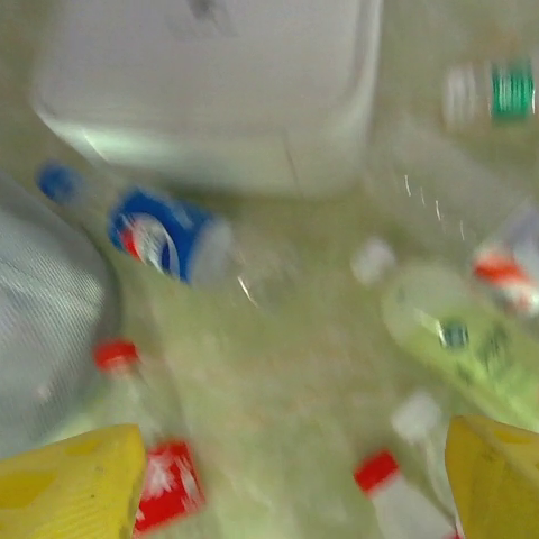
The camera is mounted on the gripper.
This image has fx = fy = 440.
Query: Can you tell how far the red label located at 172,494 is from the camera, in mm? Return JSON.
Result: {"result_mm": 279}
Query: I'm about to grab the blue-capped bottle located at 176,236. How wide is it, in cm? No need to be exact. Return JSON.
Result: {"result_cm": 5}
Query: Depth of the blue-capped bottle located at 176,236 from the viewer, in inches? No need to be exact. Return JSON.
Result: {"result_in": 12}
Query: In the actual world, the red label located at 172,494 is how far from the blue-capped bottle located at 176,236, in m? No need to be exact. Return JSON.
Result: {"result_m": 0.17}
